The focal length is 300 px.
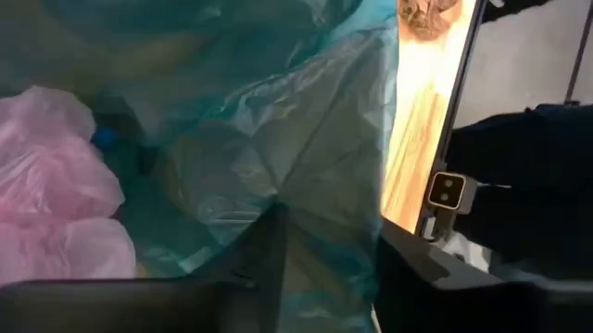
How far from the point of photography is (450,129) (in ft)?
1.390

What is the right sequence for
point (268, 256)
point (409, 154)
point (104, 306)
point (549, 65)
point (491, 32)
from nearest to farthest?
1. point (104, 306)
2. point (268, 256)
3. point (409, 154)
4. point (491, 32)
5. point (549, 65)

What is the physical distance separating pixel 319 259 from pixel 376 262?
17 millimetres

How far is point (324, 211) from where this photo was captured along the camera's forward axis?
3.45 inches

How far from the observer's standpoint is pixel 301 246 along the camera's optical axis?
0.299ft

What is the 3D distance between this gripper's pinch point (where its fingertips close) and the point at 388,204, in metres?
0.293

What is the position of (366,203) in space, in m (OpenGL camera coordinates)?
(0.019, -0.010, -0.084)

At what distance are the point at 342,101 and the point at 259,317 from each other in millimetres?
59

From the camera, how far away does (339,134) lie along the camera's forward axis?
8.5 cm

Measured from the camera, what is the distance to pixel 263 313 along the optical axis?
6.5cm

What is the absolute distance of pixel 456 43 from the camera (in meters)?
0.405

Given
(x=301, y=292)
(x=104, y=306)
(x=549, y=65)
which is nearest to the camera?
(x=104, y=306)

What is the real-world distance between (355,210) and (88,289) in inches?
2.55

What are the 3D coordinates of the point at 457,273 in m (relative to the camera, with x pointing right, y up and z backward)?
(0.032, -0.021, -0.060)

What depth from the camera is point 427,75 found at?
0.388 metres

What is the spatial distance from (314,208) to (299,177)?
0.010 m

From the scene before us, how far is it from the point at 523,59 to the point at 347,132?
2.201 metres

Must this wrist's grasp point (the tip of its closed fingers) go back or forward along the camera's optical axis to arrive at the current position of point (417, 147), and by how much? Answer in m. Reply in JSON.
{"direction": "forward", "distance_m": 0.285}

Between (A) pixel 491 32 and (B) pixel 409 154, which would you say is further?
(A) pixel 491 32

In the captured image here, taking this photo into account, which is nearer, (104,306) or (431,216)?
(104,306)

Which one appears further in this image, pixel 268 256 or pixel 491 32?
pixel 491 32

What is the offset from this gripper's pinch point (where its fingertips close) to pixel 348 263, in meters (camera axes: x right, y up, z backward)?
(0.004, -0.008, 0.023)

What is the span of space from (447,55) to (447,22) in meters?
0.041

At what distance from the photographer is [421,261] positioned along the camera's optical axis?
0.217 feet

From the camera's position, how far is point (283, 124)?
0.092 m

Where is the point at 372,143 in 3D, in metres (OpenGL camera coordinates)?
(0.020, 0.007, -0.081)

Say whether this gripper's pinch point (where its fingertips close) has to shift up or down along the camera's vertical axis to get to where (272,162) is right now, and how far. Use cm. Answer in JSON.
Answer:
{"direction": "up", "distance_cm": 2.1}
